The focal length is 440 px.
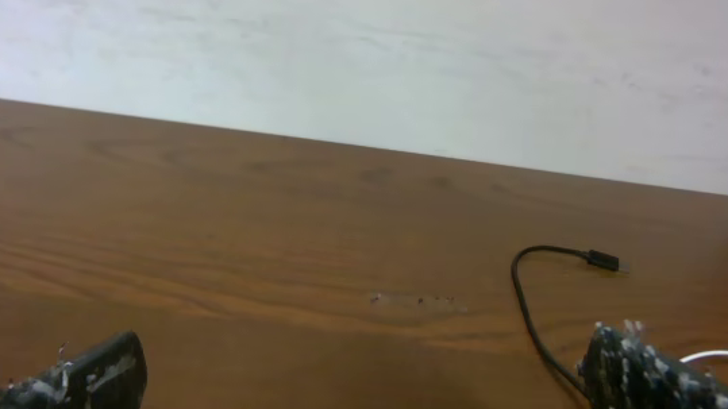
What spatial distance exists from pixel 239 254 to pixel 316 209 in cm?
10.6

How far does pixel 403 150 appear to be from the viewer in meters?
0.619

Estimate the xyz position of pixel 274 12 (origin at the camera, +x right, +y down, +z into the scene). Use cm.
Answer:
(-10.9, -23.3, 53.6)

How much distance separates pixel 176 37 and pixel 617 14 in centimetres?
54.1

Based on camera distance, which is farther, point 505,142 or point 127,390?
point 505,142

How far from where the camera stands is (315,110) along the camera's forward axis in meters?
0.593

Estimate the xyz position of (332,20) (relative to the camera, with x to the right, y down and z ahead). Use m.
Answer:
(-0.038, -0.224, 0.539)

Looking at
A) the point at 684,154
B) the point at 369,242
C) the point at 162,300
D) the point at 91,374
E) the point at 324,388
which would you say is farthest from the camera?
the point at 684,154

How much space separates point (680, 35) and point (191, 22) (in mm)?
599

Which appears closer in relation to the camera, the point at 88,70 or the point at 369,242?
the point at 369,242

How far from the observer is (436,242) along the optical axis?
0.437 metres

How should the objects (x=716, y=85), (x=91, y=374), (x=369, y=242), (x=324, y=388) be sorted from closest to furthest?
(x=91, y=374) → (x=324, y=388) → (x=369, y=242) → (x=716, y=85)

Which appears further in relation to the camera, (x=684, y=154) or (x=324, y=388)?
(x=684, y=154)

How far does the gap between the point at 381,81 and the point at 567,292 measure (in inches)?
13.32

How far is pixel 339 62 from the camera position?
56.3cm

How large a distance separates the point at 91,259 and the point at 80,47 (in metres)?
0.360

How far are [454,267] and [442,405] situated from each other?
0.490 feet

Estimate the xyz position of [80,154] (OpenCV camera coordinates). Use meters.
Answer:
(-0.327, -0.057, 0.496)

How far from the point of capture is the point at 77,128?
550mm

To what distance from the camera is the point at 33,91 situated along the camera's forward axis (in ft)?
1.944

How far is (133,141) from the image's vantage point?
1.772 feet

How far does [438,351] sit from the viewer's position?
0.315 m

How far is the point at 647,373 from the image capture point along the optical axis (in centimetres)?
7.4
